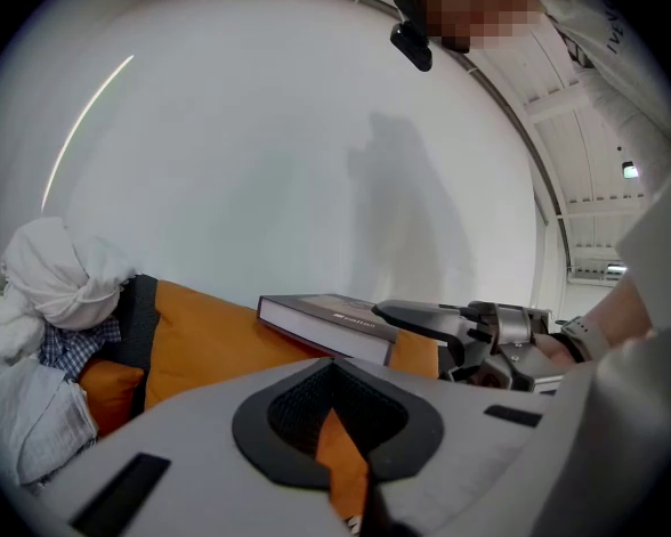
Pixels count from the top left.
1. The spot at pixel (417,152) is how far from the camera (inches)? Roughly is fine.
19 inches
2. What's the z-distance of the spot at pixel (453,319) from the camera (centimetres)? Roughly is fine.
14 centimetres
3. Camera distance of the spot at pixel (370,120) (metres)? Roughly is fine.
0.44 metres
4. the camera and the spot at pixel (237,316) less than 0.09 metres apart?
No
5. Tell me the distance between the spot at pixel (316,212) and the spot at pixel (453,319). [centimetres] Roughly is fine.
35 centimetres
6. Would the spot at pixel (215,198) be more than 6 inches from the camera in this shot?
Yes
